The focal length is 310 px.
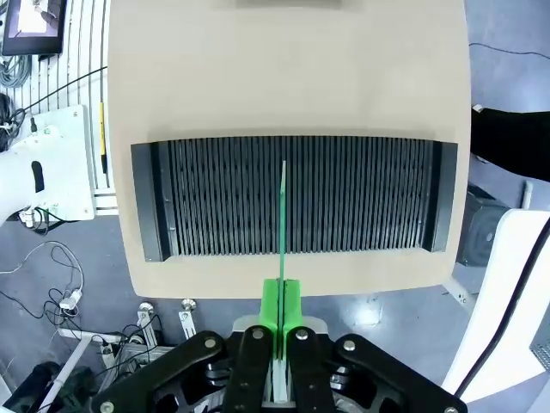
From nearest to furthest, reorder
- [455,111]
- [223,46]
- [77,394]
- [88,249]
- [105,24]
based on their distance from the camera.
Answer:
1. [223,46]
2. [455,111]
3. [105,24]
4. [88,249]
5. [77,394]

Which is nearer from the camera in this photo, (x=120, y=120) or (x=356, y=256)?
(x=120, y=120)

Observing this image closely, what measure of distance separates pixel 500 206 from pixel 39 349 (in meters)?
2.911

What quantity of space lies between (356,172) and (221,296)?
303 millimetres

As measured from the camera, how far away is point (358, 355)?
9.3 cm

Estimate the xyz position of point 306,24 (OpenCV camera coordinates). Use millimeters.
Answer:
(47, -281, 392)

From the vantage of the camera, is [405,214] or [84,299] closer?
[405,214]

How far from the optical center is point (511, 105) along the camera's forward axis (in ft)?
4.140

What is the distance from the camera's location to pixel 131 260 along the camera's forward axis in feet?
1.605

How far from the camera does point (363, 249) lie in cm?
47.7

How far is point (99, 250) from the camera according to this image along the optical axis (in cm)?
142.5

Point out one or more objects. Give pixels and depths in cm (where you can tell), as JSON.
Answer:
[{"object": "board", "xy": [283, 216]}, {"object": "long black slotted rack", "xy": [216, 198], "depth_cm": 44.4}]

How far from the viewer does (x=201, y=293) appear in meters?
0.512

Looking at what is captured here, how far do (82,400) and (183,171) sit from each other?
83.58 inches

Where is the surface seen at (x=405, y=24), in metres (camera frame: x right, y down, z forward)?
(0.208, -0.303, 0.391)

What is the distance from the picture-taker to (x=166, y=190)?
1.424ft

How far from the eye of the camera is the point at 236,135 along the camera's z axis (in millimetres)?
438

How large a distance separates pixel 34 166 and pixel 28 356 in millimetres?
2290
